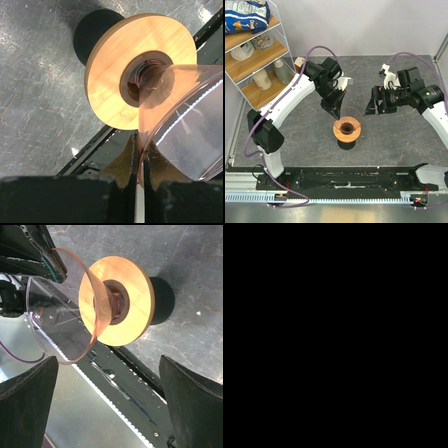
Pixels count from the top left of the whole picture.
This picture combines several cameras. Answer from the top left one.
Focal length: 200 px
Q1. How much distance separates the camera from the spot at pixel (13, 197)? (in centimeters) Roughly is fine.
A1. 3 cm

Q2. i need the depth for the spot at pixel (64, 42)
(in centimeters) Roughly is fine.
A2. 29 cm

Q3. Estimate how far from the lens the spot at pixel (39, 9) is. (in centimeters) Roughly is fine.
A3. 26 cm

